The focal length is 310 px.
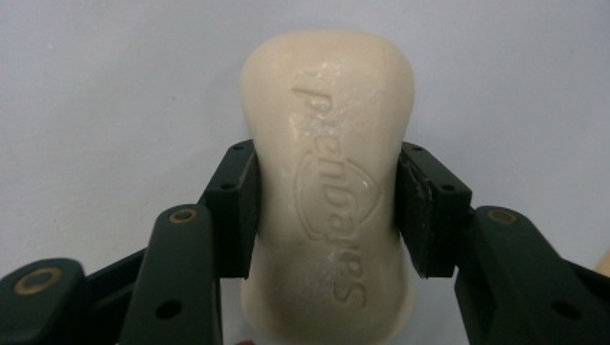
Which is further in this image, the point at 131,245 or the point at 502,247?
the point at 131,245

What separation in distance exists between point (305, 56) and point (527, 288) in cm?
6.8

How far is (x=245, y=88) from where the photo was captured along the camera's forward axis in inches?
3.41

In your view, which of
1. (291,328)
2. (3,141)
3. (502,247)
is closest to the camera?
(502,247)

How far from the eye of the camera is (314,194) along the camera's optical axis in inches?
3.16

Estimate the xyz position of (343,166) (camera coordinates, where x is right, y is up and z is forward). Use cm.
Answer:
(1.0, 0.2, 7.9)

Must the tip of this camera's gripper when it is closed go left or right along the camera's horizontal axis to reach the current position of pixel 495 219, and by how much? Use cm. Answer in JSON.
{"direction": "right", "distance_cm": 3.9}

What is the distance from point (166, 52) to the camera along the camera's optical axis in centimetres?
11.2

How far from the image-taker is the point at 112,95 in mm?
111

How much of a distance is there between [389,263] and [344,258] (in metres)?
0.014

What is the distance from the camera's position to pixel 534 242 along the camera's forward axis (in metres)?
0.064

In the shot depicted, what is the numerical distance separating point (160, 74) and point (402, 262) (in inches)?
4.09

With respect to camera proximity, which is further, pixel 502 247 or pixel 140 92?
pixel 140 92

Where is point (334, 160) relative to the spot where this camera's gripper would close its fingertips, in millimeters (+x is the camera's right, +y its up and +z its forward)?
(3, -1, -29)

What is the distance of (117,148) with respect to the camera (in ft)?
0.366

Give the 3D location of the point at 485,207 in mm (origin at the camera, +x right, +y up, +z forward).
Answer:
(44, -9, 76)

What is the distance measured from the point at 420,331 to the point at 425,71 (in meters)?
0.098

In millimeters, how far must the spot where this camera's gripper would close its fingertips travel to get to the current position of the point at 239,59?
47

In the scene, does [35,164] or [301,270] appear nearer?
[301,270]

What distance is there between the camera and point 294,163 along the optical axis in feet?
0.264

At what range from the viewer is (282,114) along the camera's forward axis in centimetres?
7.9

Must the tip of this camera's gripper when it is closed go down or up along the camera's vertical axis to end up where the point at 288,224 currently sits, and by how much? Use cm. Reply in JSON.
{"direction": "down", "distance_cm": 1.8}

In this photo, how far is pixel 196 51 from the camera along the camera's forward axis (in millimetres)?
113

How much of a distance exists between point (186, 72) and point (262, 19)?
0.112 feet

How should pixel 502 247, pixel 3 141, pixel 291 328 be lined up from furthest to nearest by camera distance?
pixel 3 141
pixel 291 328
pixel 502 247

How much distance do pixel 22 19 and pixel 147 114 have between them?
54 mm

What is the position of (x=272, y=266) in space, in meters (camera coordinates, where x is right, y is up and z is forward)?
(-0.009, -0.026, 0.085)
